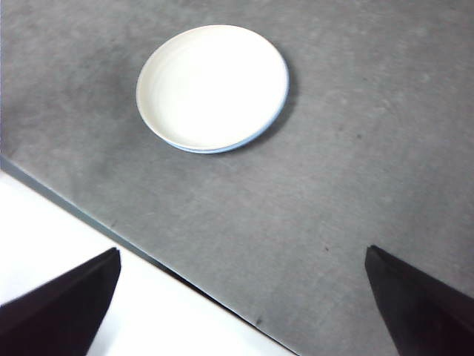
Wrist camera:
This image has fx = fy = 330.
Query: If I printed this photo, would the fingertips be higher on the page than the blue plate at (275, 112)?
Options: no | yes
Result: no
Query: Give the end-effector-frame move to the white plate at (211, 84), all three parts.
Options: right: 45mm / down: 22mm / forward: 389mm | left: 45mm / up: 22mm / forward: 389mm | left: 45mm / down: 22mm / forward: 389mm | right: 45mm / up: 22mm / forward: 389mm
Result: left: 45mm / up: 22mm / forward: 389mm
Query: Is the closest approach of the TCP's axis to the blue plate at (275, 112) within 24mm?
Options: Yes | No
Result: No
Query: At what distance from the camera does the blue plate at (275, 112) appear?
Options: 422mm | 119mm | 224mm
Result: 422mm
